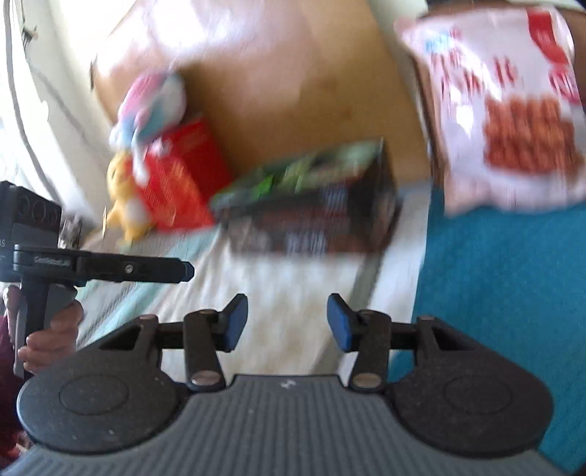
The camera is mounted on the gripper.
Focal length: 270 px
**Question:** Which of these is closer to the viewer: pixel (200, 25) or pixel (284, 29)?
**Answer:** pixel (284, 29)

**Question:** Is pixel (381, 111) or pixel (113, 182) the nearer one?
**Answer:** pixel (381, 111)

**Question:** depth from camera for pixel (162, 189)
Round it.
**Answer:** 0.51 meters

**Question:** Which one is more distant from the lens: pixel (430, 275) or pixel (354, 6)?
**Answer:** pixel (354, 6)

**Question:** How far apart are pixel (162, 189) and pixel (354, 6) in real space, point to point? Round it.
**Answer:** 0.47 meters

